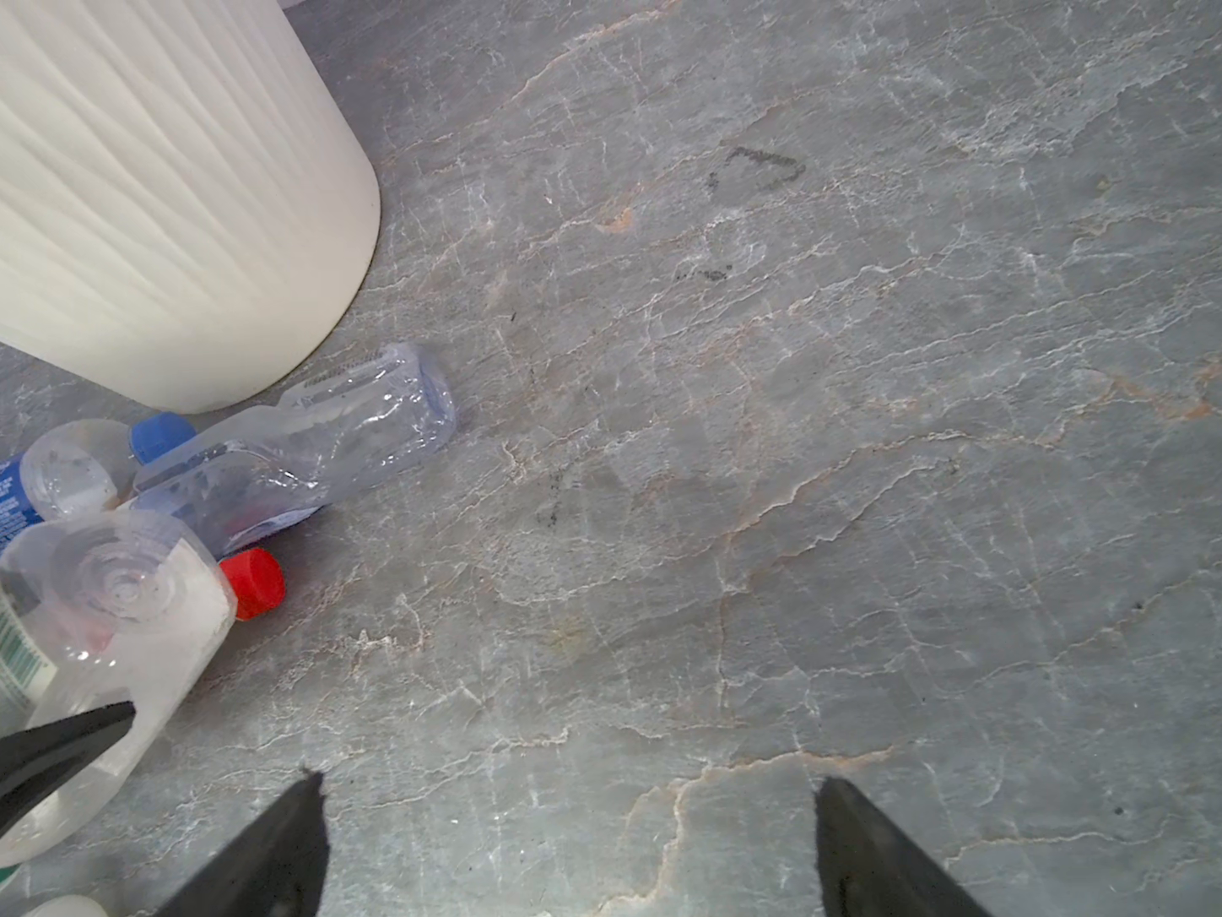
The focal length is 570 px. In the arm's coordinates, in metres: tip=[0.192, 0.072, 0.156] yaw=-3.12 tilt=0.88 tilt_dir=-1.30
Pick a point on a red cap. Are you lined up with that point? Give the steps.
Red cap: pixel (253, 572)
Spot straight below the gripper: (670, 762)
Error right in the picture ≈ -0.189 m
Error up in the picture ≈ 0.078 m
Picture right, in the arm's axes = (cos(yaw), sin(yaw)) = (cos(-3.12), sin(-3.12)) = (-1.000, -0.022)
Picture up, in the arm's axes = (-sin(yaw), cos(yaw)) = (0.022, -1.000)
Move = error right × picture right + error up × picture up = -0.189 × (-1.000, -0.022) + 0.078 × (0.022, -1.000) = (0.191, -0.074) m
Goal = tip + move = (0.192, 0.072) + (0.191, -0.074) = (0.383, -0.002) m
Length of the move = √(0.191² + (-0.074)²) = 0.205 m
Lined up (within 0.02 m)? 0.205 ≥ 0.02, so no
